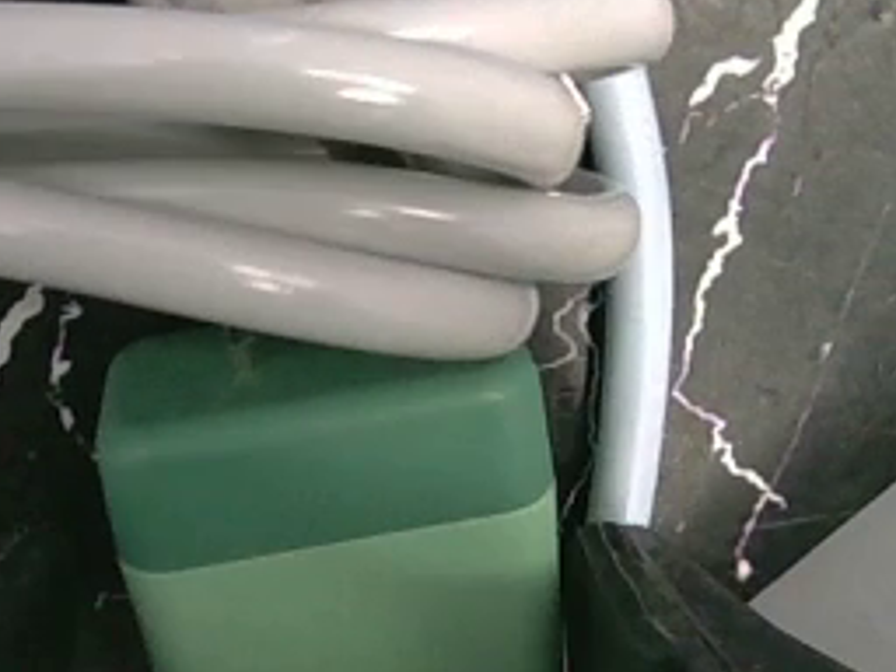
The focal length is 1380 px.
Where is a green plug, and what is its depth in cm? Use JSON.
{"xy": [334, 516], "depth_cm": 12.3}
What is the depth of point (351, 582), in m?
0.126
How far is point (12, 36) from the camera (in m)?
0.090
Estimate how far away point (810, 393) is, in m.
0.156
